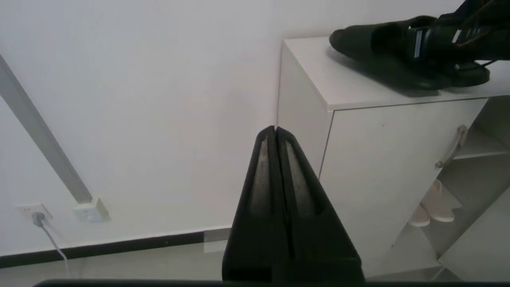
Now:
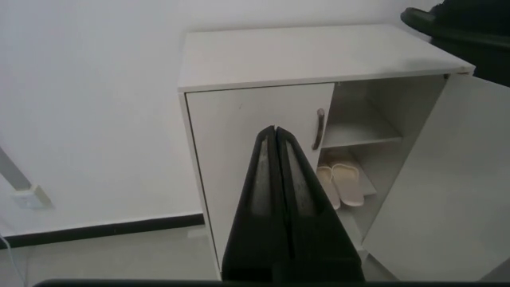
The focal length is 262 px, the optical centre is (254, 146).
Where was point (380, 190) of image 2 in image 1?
[470, 203]
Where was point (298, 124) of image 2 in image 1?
[432, 142]
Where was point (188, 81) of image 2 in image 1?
[333, 98]
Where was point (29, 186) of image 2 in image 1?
[90, 200]
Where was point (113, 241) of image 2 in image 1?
[166, 254]
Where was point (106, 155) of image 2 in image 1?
[172, 166]
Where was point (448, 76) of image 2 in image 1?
out of view
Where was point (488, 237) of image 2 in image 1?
out of view
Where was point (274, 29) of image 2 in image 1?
hidden
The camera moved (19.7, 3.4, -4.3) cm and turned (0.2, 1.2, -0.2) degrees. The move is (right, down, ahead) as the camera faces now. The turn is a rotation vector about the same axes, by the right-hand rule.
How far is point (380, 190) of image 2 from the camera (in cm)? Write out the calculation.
Match in image 1: (470, 203)
Lens distortion: small
Corrected for the turn = (470, 203) rotated by (-0.2, -1.2, 0.2) degrees = (461, 204)
Parallax in x = 461 - 380 = 81 px
Pixels from centre = 461 - 254 = 207 px
Depth = (focal length * move right - pixels from centre * move ahead) / parallax = (262 * 19.7 - 207 * (-4.3)) / 81 = (5161.4 - (-890.1)) / 81 = 6051.5 / 81 = 74.7 cm
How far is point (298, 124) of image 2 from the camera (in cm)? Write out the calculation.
Match in image 1: (432, 142)
Lens distortion: small
Corrected for the turn = (432, 142) rotated by (-0.2, -1.2, 0.2) degrees = (424, 144)
Parallax in x = 424 - 298 = 126 px
Pixels from centre = 424 - 254 = 170 px
Depth = (focal length * move right - pixels from centre * move ahead) / parallax = (262 * 19.7 - 170 * (-4.3)) / 126 = (5161.4 - (-731)) / 126 = 5892.4 / 126 = 46.8 cm
